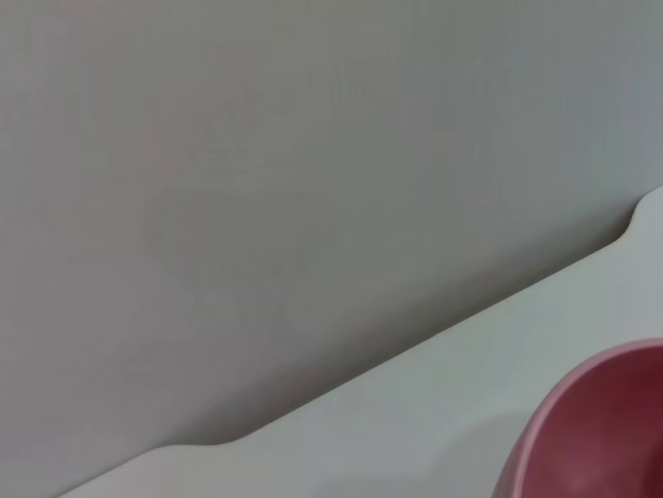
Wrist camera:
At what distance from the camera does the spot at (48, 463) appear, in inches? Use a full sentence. From the look of it, the spot at (48, 463) is 14.6 inches from the camera.
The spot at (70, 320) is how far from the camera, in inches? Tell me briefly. The spot at (70, 320) is at a depth of 12.4 inches.
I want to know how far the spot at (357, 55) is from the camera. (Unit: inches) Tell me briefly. The depth at the spot at (357, 55) is 11.7 inches.
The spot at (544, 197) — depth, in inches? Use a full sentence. The spot at (544, 197) appears at a camera distance of 17.2 inches.
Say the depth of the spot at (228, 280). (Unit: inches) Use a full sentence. The camera sees the spot at (228, 280) at a depth of 13.7 inches.
